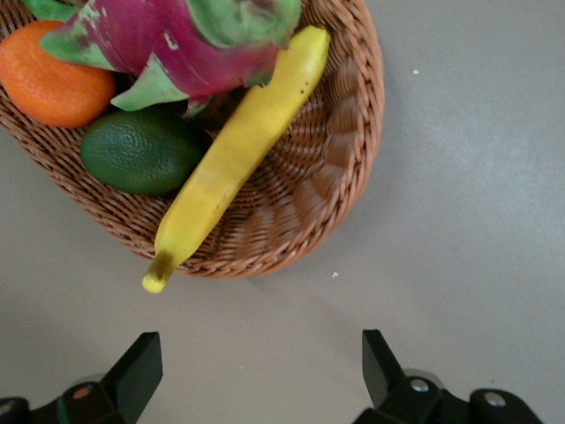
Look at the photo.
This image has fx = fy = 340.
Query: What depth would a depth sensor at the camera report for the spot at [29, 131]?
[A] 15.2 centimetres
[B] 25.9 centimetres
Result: B
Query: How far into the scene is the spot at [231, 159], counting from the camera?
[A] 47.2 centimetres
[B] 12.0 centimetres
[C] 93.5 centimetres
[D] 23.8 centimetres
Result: D
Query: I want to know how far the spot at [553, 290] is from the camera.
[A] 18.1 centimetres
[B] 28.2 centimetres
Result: B
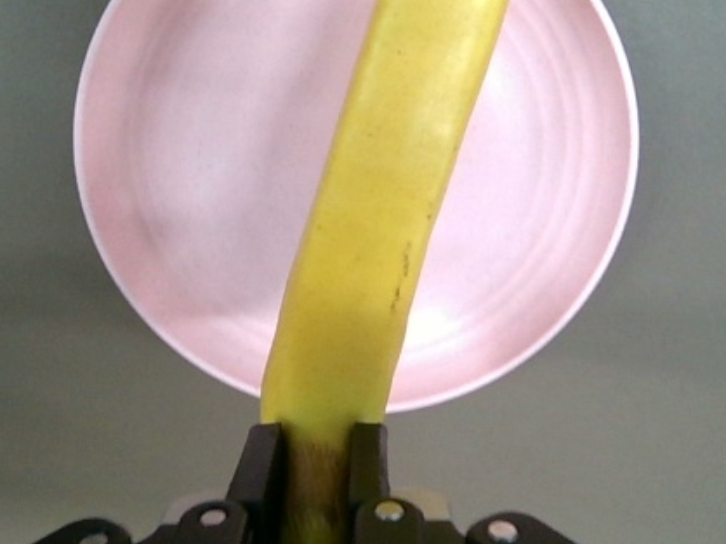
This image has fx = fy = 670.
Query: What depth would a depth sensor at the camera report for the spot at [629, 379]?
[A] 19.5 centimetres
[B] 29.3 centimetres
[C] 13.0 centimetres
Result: B
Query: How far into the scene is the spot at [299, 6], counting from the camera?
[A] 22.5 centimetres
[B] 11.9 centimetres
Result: A
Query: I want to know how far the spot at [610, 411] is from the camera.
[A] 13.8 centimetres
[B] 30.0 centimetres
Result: B
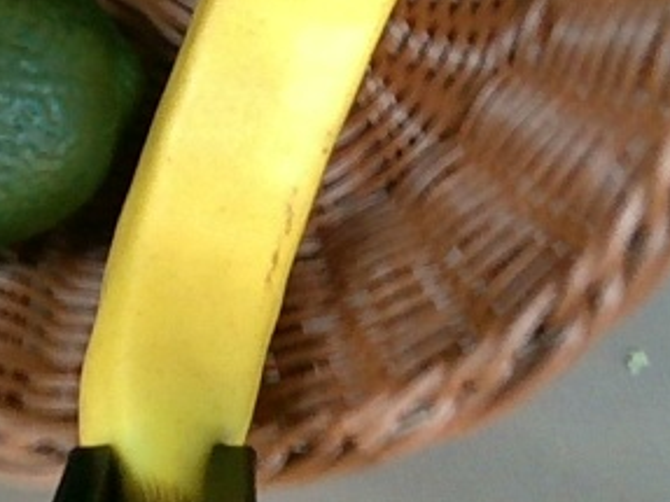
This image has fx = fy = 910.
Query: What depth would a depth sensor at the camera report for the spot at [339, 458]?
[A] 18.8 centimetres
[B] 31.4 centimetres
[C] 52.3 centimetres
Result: A
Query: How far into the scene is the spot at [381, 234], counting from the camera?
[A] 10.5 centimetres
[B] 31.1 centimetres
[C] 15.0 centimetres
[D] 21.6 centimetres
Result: D
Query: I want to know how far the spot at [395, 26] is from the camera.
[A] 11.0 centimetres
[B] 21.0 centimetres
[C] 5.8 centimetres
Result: B
